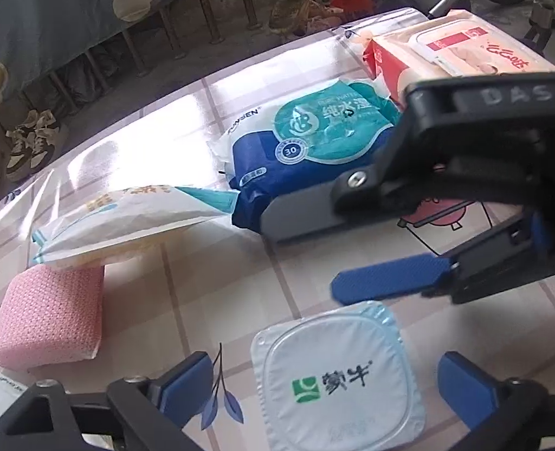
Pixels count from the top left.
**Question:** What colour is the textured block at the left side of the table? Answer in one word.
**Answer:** Pink

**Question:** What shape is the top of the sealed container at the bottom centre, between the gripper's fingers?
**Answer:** A square with rounded corners

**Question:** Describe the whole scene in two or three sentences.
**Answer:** A dark gripper with blue pads reaches over a table covered with a pale checked cloth. On the table are a sealed container with a white lid, a pink sponge, a pale packet and a couple of soft wipes-style packs. Some shoes can be seen on the floor in the background.

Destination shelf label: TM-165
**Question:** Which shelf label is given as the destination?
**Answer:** The destination shelf label is TM-165.

**Question:** which one is more distant point column 155, row 62 or the red-and-pink wipes pack @ column 458, row 51
**Answer:** point column 155, row 62

